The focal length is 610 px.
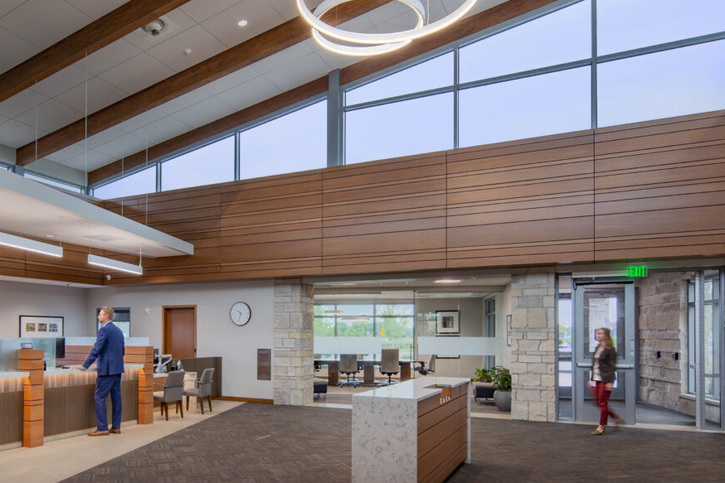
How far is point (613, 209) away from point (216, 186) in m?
6.52

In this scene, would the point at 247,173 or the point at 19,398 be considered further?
the point at 247,173

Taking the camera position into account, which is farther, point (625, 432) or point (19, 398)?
point (625, 432)

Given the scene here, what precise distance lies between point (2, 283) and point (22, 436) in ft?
18.6

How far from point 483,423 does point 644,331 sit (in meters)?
3.03

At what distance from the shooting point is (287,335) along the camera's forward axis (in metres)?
10.7

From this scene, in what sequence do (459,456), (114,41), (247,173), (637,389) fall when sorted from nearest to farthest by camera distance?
(459,456)
(114,41)
(637,389)
(247,173)

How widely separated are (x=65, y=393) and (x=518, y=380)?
251 inches

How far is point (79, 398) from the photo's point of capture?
7.54m

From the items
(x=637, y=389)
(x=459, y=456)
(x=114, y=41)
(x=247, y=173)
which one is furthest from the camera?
(x=247, y=173)

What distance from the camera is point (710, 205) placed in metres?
8.25

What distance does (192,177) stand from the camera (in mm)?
11584

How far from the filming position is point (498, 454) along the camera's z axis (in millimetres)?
6744

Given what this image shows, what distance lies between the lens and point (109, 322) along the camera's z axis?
7.44 m

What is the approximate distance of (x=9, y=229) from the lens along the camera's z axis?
8.88 meters

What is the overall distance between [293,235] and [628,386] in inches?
217

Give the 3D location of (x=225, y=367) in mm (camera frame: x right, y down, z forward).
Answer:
(-2633, 2392, 11340)

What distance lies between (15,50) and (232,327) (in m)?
6.00

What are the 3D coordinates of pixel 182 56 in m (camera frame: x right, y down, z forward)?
(-2.75, -2.81, 8.94)

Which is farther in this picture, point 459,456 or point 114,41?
point 114,41

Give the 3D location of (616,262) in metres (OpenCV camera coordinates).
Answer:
(3.53, 0.29, 9.05)

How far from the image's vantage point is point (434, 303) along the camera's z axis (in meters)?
11.7

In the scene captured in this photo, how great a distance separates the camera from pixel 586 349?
30.3 ft
